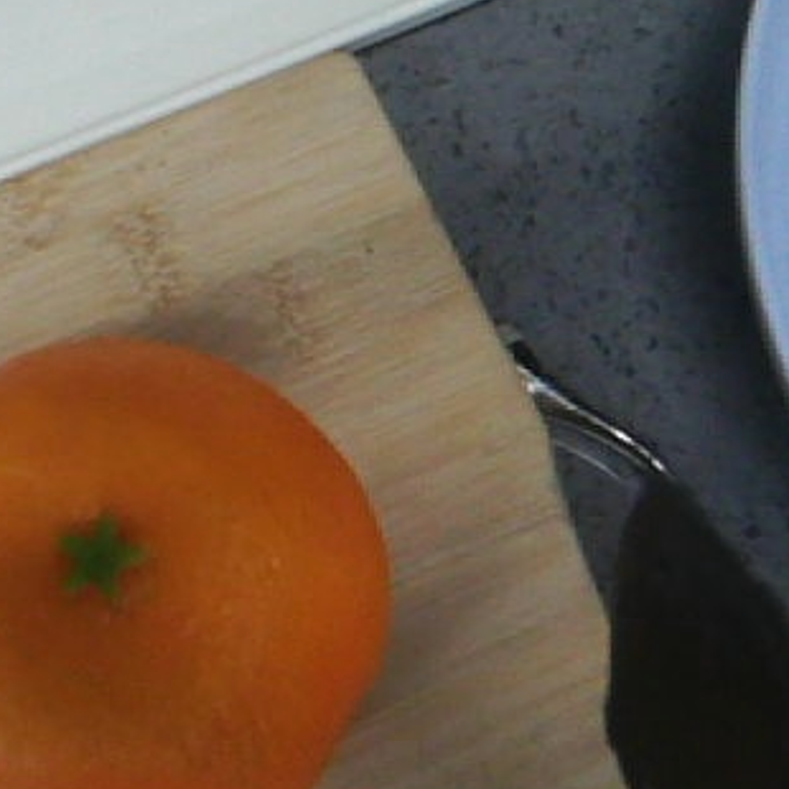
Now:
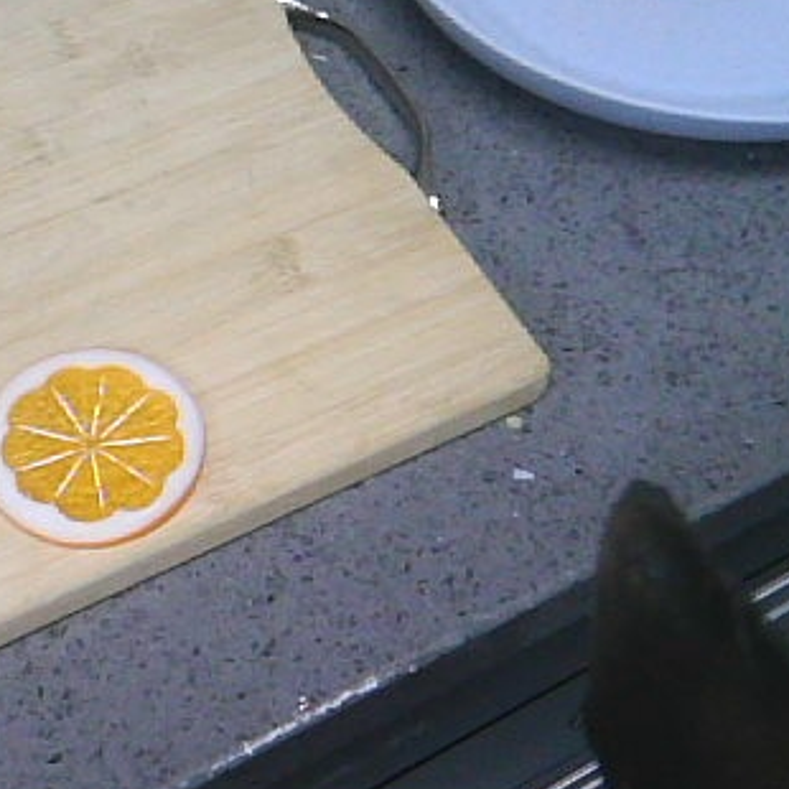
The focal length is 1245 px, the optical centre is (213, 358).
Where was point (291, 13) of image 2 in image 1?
[553, 417]
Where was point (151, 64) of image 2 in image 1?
hidden
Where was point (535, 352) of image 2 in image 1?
out of view
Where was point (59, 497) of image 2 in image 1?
out of view
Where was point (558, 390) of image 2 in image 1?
out of view
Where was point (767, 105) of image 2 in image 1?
out of view
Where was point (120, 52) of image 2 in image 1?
hidden
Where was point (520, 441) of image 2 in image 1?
out of view
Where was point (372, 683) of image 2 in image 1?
out of view
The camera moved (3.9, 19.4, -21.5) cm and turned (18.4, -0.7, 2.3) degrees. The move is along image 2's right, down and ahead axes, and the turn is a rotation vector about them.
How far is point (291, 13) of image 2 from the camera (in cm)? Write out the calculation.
In image 1: (553, 417)
Lens distortion: small
Corrected for the turn = (553, 417) rotated by (-18.4, 0.7, -2.3) degrees = (604, 824)
Disparity in y = 824 − 13 = 811 px
Pixels from centre = 824 − 358 = 466 px
Depth = (focal length × move down − pixels from centre × move ahead) / disparity = (1245 × 19.4 − 466 × (-21.5)) / 811 = (24153 − (-10019)) / 811 = 34172 / 811 = 42.1 cm
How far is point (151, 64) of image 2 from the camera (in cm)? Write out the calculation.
In image 1: hidden, so can't triangulate
Depth ≈ 40.0 cm
